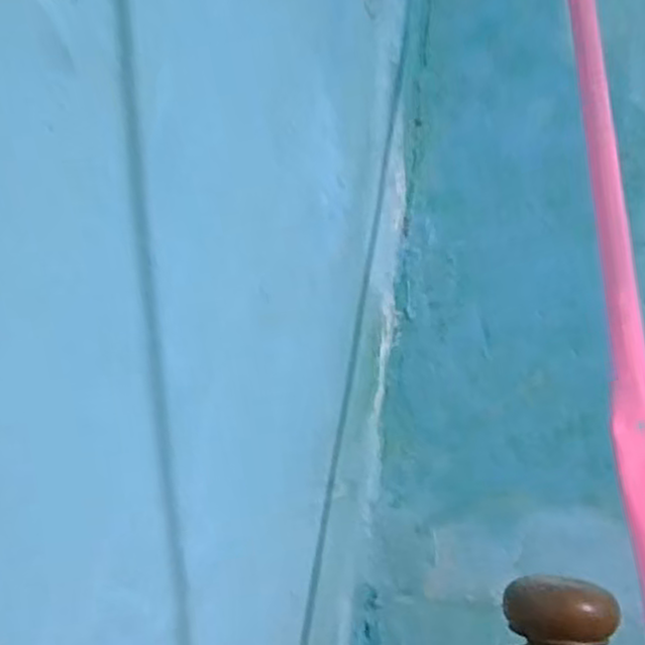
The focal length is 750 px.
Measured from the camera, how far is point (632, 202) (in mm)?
926

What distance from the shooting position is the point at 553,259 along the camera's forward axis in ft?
3.104

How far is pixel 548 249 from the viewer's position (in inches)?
37.35

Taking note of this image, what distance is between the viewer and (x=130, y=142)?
24.1cm

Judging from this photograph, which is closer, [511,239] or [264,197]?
[264,197]

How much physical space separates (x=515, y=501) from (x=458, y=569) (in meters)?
0.114

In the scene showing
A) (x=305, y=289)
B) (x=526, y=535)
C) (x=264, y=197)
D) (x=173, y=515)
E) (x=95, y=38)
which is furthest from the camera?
(x=526, y=535)

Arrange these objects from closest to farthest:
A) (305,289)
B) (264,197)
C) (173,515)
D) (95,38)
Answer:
(95,38) < (173,515) < (264,197) < (305,289)

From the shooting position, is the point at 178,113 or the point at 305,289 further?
the point at 305,289

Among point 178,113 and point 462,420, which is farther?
point 462,420

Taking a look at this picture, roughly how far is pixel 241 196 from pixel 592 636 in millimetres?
409

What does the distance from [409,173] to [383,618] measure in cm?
57.6

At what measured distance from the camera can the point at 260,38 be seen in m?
0.381

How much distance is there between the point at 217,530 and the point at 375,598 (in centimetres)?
66.2

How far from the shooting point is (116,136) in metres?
0.232

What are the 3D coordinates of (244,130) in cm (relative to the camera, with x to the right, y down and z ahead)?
(-3.6, -8.4, 36.2)

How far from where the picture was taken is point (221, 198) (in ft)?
1.087

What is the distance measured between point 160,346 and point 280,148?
0.192 m

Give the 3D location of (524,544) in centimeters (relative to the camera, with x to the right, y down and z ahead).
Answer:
(25.1, 27.7, 90.1)

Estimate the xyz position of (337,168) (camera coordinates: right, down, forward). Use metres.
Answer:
(0.011, -0.110, 0.586)

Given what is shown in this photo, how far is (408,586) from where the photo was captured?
3.058ft

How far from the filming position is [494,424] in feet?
3.095

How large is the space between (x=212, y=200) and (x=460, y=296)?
68.3 centimetres
